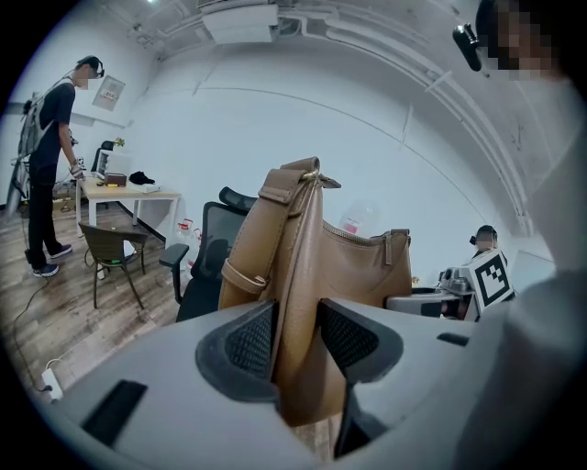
What's the distance from my viewpoint to the chair at 206,247? The chair at 206,247 sits 863mm from the camera.
